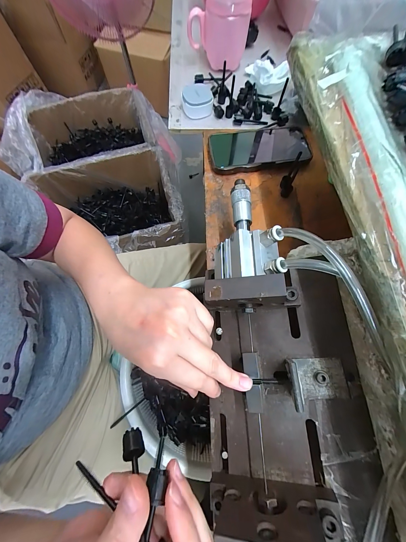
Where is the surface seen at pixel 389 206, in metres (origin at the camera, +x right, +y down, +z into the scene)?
(0.137, -0.047, 0.155)

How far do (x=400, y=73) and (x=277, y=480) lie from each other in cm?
38.0

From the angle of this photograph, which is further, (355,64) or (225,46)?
(225,46)

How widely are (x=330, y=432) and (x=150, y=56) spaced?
64.91 inches

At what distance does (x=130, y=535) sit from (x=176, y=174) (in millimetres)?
840

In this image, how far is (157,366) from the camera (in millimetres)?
145

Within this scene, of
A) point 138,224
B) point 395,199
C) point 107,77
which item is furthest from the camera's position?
point 107,77

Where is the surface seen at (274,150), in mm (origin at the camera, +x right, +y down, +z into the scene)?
(160, -271, 474)

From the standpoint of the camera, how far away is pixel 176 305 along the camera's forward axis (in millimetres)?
169

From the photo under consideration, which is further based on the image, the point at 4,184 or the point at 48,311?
the point at 48,311

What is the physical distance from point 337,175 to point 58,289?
407 mm

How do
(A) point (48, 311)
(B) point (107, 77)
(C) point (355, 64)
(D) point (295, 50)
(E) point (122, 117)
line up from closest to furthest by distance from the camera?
(C) point (355, 64) < (D) point (295, 50) < (A) point (48, 311) < (E) point (122, 117) < (B) point (107, 77)

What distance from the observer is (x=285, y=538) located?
13.6 cm

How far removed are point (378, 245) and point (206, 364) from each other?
0.16m

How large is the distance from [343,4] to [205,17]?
0.731 feet

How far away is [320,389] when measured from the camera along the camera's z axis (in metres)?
0.20

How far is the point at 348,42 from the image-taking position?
0.690 feet

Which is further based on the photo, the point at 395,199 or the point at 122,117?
the point at 122,117

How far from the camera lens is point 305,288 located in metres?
0.24

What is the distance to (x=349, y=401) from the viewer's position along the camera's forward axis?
19.2 cm

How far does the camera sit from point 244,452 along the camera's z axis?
0.673 ft

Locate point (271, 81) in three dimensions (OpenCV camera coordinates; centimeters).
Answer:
(12.6, -35.0, 38.9)

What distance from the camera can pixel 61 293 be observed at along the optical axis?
345mm
